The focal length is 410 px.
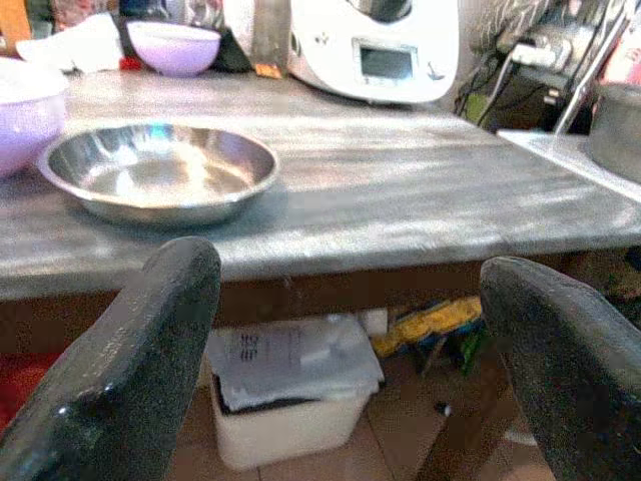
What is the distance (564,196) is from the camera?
1.436 feet

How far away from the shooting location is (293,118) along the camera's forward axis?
0.532m

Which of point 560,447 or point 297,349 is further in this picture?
point 297,349

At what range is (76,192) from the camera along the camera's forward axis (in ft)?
0.753

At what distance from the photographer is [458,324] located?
81.4 cm

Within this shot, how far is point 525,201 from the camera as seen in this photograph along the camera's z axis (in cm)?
40.6

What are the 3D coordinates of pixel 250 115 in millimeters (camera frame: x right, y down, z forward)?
(-89, -157, 512)

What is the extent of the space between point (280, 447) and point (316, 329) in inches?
9.84

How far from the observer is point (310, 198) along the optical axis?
336 mm

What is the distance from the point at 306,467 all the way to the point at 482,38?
1.014 m

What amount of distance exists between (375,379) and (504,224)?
1.682ft

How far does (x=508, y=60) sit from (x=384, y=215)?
0.659m

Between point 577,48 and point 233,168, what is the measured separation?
73.7 centimetres

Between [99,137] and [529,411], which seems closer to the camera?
[529,411]

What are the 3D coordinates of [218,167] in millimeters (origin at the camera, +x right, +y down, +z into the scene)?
(-83, -59, 332)

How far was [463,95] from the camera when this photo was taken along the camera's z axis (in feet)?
3.301

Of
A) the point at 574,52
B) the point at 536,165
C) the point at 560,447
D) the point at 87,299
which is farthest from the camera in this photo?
the point at 574,52

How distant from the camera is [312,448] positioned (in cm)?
87.2

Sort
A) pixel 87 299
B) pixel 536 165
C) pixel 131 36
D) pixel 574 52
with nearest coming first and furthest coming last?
pixel 87 299 < pixel 536 165 < pixel 131 36 < pixel 574 52

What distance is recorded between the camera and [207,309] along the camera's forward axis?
0.303ft

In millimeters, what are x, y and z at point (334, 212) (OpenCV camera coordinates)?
(10, -22, 323)

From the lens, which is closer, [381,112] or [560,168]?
[560,168]

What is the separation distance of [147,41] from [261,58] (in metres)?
0.242
